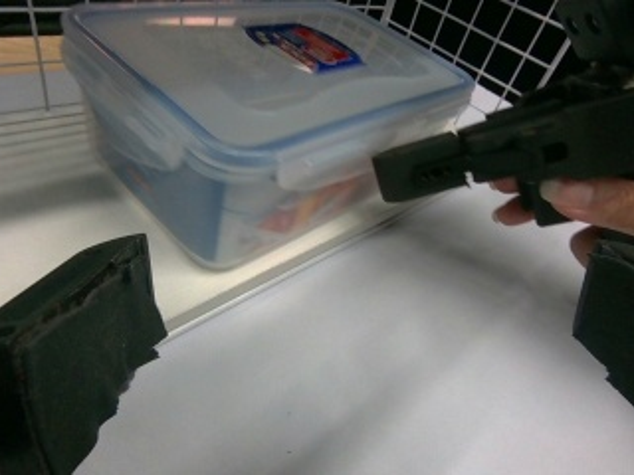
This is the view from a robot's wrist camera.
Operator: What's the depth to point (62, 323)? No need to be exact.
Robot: 60 millimetres
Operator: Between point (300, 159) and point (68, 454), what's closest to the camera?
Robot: point (68, 454)
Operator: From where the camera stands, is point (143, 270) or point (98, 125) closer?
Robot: point (143, 270)
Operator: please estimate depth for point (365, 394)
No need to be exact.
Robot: 182 millimetres
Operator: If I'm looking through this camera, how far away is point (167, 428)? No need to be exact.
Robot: 153 millimetres
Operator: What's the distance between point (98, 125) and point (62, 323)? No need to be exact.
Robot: 169 millimetres
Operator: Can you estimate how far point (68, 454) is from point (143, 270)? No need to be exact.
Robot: 32 millimetres
